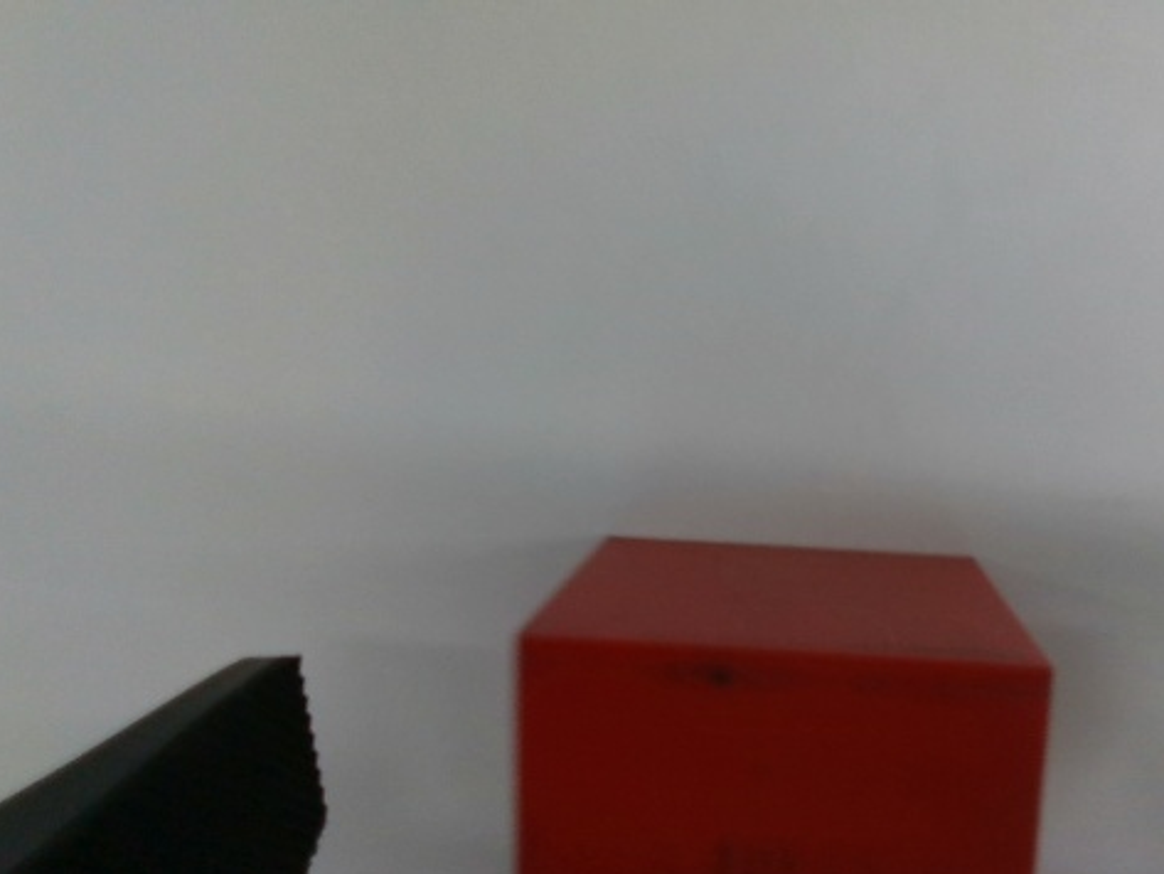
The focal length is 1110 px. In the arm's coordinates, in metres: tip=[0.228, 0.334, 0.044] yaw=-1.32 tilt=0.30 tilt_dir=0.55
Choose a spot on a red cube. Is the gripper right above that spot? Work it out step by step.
Red cube: at (786, 697)
Spot straight below the gripper: (795, 737)
Error right in the picture ≈ 0.000 m
Error up in the picture ≈ 0.007 m
Picture right, in the arm's axes = (cos(yaw), sin(yaw)) = (cos(-1.32), sin(-1.32)) = (0.248, -0.969)
Picture up, in the arm's axes = (-sin(yaw), cos(yaw)) = (0.969, 0.248)
Move = error right × picture right + error up × picture up = 0.000 × (0.248, -0.969) + 0.007 × (0.969, 0.248) = (0.007, 0.002) m
Target = tip + move = (0.228, 0.334) + (0.007, 0.002) = (0.235, 0.336) m
Distance to move = √(0.007² + 0.002²) = 0.007 m
Lined up (within 0.02 m)? 0.007 < 0.02, so yes
